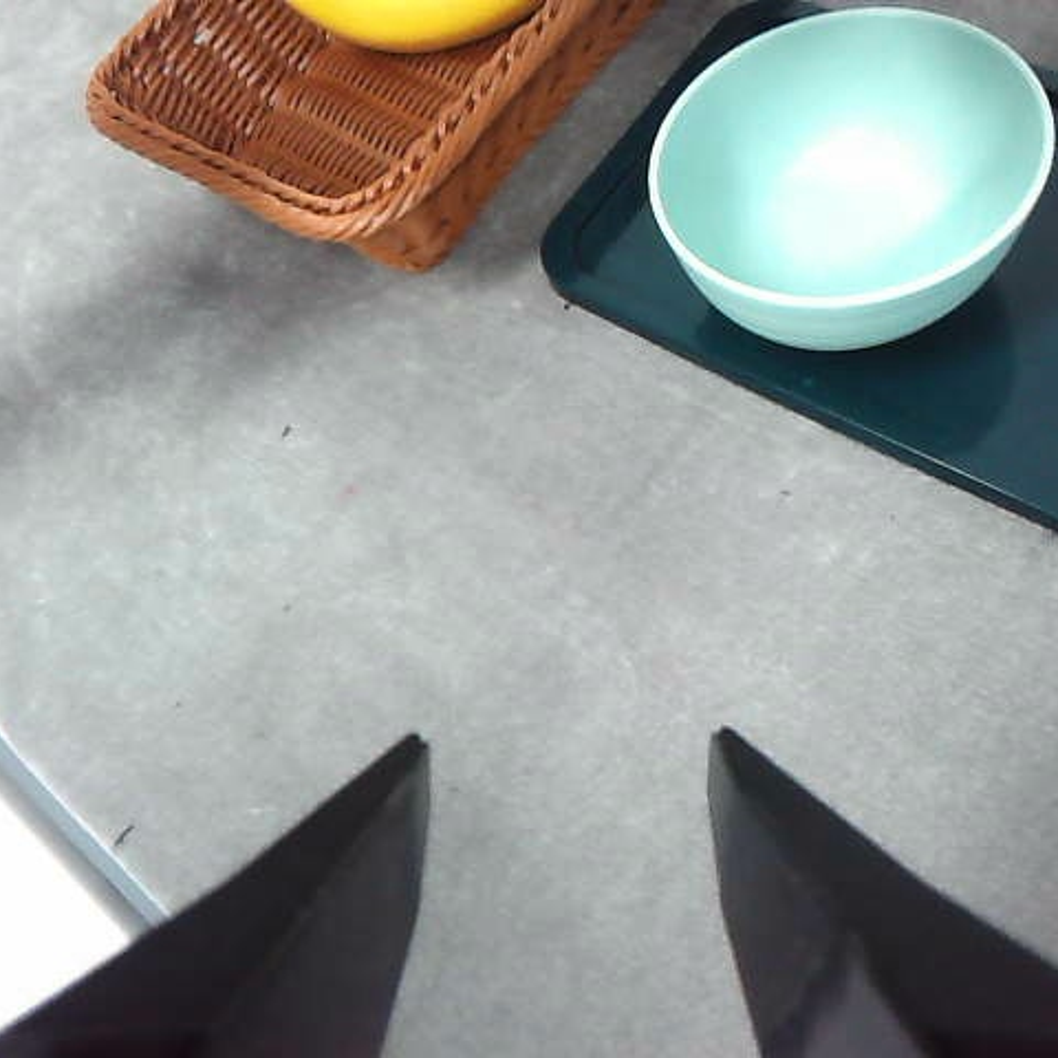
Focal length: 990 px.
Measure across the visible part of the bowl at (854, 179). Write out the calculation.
Actual size ≈ 12.0 cm
Edges: (690, 281), (1022, 60)
Apparent size = √((1022 - 690)² + (281 - 60)²) = 399 px
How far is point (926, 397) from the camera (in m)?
0.327
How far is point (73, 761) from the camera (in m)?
0.354
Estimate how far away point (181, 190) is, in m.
0.478
